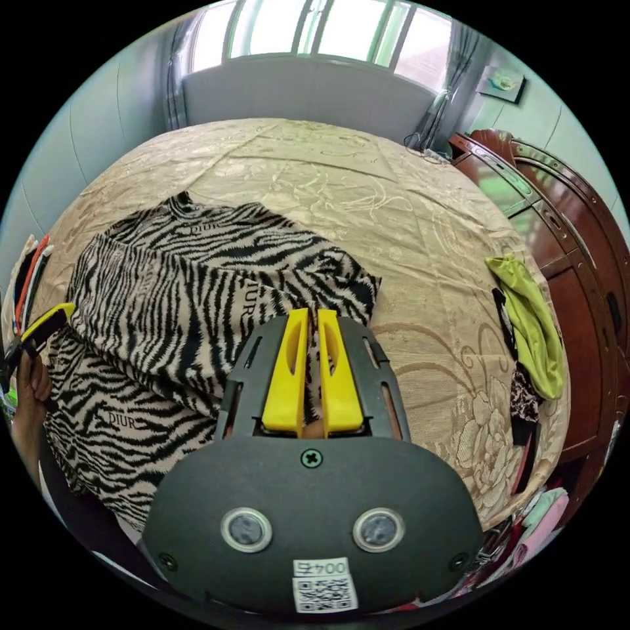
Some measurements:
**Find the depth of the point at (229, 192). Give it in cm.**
35.5

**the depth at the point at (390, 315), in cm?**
28.1

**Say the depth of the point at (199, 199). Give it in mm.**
334

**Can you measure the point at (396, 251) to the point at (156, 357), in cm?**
45.9

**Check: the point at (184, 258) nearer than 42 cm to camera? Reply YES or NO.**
YES.

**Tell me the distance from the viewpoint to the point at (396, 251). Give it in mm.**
352

